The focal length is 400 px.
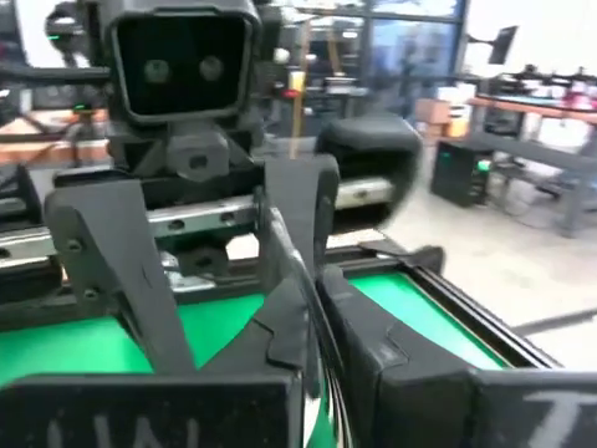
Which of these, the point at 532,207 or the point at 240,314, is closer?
the point at 240,314

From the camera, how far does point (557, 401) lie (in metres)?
0.037

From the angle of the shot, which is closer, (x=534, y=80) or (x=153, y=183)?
(x=153, y=183)

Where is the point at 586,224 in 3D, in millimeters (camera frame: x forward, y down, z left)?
(2991, 5, -2059)

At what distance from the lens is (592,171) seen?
8.578ft

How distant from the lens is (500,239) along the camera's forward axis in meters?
2.722

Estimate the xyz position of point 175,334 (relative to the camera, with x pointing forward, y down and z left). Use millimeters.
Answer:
(112, 31, 34)

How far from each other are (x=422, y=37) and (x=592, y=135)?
2109 mm

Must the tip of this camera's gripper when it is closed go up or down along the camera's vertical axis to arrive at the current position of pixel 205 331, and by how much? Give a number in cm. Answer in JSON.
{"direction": "down", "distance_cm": 10.1}

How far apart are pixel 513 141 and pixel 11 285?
11.407ft

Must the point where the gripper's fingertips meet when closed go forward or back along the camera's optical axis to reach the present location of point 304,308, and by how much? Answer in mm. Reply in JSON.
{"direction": "back", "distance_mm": 28}

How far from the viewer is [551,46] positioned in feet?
10.586

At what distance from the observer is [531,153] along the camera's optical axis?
9.684 ft

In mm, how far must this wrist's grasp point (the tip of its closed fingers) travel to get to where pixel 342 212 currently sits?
88

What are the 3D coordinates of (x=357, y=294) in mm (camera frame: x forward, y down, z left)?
(88, 15, -13)

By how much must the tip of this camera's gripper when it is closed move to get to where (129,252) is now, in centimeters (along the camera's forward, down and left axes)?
(1.1, -0.9, 5.6)

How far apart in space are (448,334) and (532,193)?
354.5 centimetres

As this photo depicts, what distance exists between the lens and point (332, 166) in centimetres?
15.5

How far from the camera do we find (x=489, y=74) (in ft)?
10.865

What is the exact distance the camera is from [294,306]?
80mm

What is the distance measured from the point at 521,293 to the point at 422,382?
92.93 inches

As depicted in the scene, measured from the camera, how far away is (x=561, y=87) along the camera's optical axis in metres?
3.058

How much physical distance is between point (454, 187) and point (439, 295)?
2945 mm

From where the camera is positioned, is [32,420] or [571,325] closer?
[32,420]

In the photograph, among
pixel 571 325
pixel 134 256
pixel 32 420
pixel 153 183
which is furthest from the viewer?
pixel 571 325

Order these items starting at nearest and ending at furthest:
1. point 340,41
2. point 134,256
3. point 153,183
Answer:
1. point 134,256
2. point 153,183
3. point 340,41

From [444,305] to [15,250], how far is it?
0.478m
